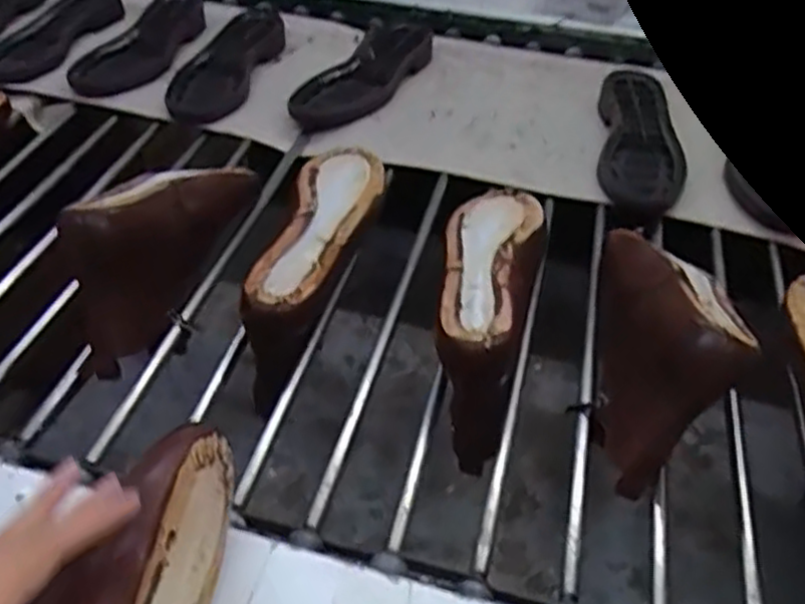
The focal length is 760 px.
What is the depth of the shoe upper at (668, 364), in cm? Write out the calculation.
Edges: (637, 233), (630, 500)
Actual size ≈ 20.8 cm
Apparent size = √((637 − 630)² + (500 − 233)²) = 267 px
Distance = focal length × actual size ÷ apparent size = 760 × 20.8 ÷ 267 = 59.2 cm
